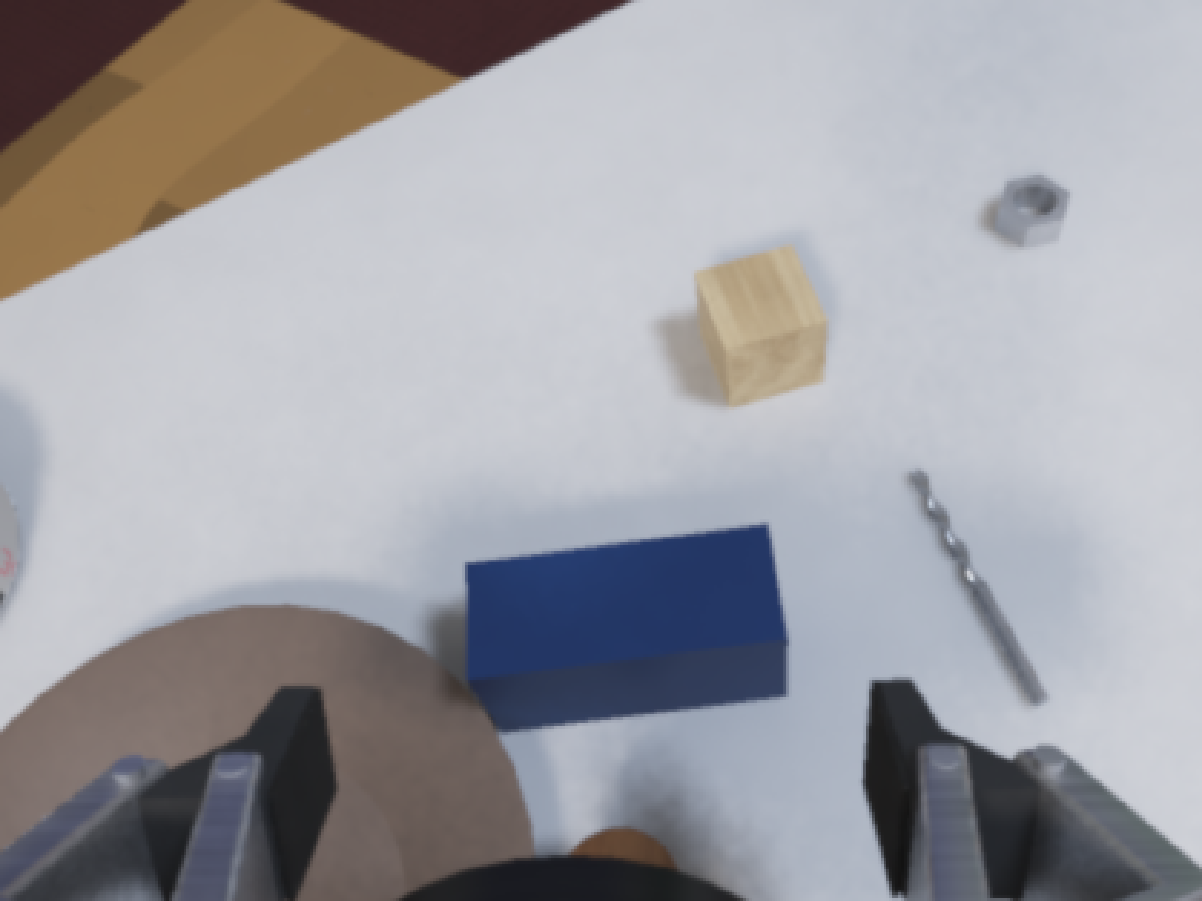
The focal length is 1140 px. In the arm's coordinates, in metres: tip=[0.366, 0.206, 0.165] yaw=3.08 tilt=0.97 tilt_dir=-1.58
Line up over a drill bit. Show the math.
Drill bit: at (982, 598)
Going straight down, the gripper lands at: (649, 854)
Gap right in the image ≈ 0.086 m
Gap up in the image ≈ 0.059 m
Image right, in the arm's axes = (cos(yaw), sin(yaw)) = (cos(3.08), sin(3.08)) = (-0.998, 0.062)
Image up, in the arm's axes = (-sin(yaw), cos(yaw)) = (-0.062, -0.998)
Move = gap right · image right + gap up · image up = 0.086 · (-0.998, 0.062) + 0.059 · (-0.062, -0.998) = (-0.089, -0.054) m
New position = tip + move = (0.366, 0.206) + (-0.089, -0.054) = (0.277, 0.152) m
Distance to move = √((-0.089)² + (-0.054)²) = 0.104 m
Lined up already (within 0.02 m)? 0.104 ≥ 0.02, so no
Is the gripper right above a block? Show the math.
Block: at (626, 629)
Going straight down, the gripper lands at: (649, 854)
Gap right in the image ≈ -0.002 m
Gap up in the image ≈ 0.041 m
Image right, in the arm's axes = (cos(yaw), sin(yaw)) = (cos(3.08), sin(3.08)) = (-0.998, 0.062)
Image up, in the arm's axes = (-sin(yaw), cos(yaw)) = (-0.062, -0.998)
Move = gap right · image right + gap up · image up = -0.002 · (-0.998, 0.062) + 0.041 · (-0.062, -0.998) = (-0.001, -0.041) m
New position = tip + move = (0.366, 0.206) + (-0.001, -0.041) = (0.365, 0.165) m
Distance to move = √((-0.001)² + (-0.041)²) = 0.041 m
Lined up (within 0.02 m)? 0.041 ≥ 0.02, so no
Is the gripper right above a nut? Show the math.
Nut: at (1037, 199)
Going straight down, the gripper lands at: (649, 854)
Gap right in the image ≈ 0.122 m
Gap up in the image ≈ 0.192 m
Image right, in the arm's axes = (cos(yaw), sin(yaw)) = (cos(3.08), sin(3.08)) = (-0.998, 0.062)
Image up, in the arm's axes = (-sin(yaw), cos(yaw)) = (-0.062, -0.998)
Move = gap right · image right + gap up · image up = 0.122 · (-0.998, 0.062) + 0.192 · (-0.062, -0.998) = (-0.134, -0.184) m
New position = tip + move = (0.366, 0.206) + (-0.134, -0.184) = (0.232, 0.022) m
Distance to move = √((-0.134)² + (-0.184)²) = 0.228 m
Lined up (within 0.02 m)? 0.228 ≥ 0.02, so no
